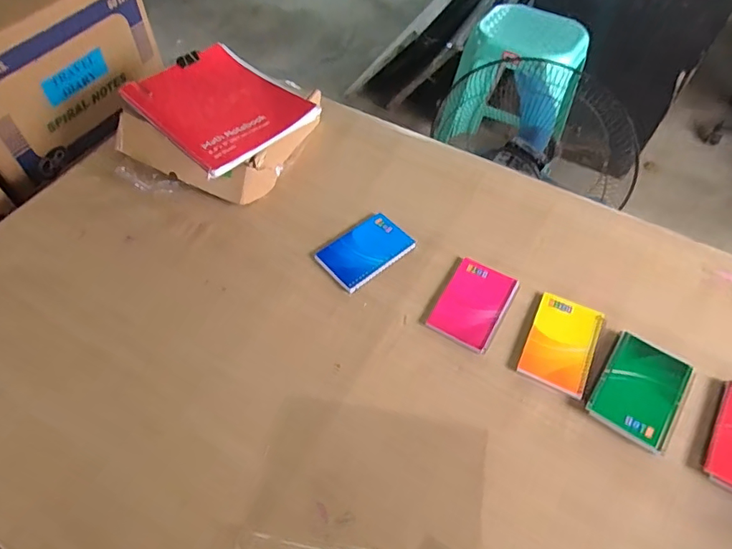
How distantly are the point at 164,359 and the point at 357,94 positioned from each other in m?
2.406

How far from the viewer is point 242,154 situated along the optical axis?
2.497 feet

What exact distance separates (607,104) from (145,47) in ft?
6.043

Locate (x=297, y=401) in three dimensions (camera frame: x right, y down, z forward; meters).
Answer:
(-0.086, 0.158, 0.602)

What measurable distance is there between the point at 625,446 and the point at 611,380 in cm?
7.8

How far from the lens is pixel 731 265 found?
0.772m

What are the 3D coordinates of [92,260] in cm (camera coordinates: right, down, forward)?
(-42.1, -2.1, 72.0)

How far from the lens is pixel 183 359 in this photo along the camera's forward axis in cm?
62.8

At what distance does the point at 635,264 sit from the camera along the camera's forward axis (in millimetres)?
778

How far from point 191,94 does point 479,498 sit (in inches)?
30.52

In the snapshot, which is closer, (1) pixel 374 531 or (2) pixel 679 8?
(1) pixel 374 531

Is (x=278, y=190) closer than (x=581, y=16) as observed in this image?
Yes

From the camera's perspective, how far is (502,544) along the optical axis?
534 mm

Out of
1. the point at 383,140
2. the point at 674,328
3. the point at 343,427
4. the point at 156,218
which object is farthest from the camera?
the point at 383,140

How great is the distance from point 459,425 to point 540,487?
108 mm

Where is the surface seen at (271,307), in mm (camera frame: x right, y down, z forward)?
(-137, 47, 692)

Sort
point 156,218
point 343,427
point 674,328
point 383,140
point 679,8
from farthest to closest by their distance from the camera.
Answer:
point 679,8 > point 383,140 > point 156,218 > point 674,328 > point 343,427

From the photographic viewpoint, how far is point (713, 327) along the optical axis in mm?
711

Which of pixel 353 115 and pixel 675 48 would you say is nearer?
pixel 353 115

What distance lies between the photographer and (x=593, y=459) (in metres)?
0.594

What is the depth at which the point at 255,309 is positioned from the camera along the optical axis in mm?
687

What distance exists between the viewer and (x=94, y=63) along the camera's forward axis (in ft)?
3.224

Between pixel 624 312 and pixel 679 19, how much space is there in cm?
163.3
